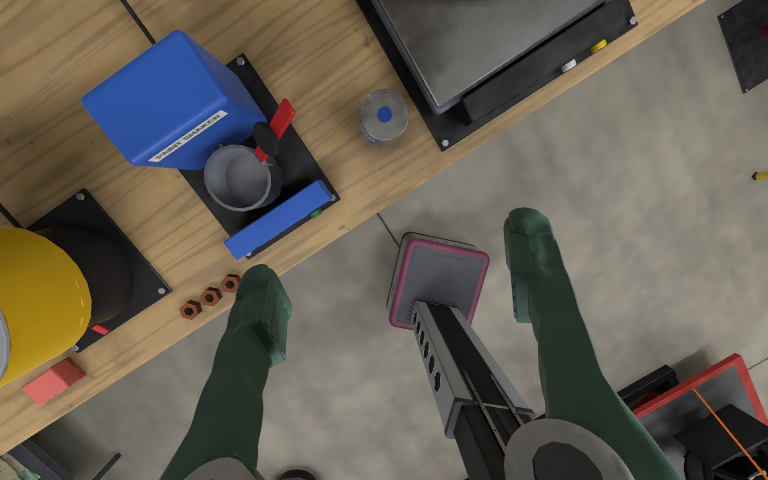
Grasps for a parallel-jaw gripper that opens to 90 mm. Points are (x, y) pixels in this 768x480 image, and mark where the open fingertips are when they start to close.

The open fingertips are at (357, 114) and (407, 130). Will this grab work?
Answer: Yes

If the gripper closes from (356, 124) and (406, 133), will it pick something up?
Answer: Yes

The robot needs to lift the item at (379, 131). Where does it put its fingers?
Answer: [[357, 111], [409, 127]]

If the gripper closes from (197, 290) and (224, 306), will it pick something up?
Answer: Yes

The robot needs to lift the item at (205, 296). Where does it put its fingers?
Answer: [[203, 284], [223, 306]]

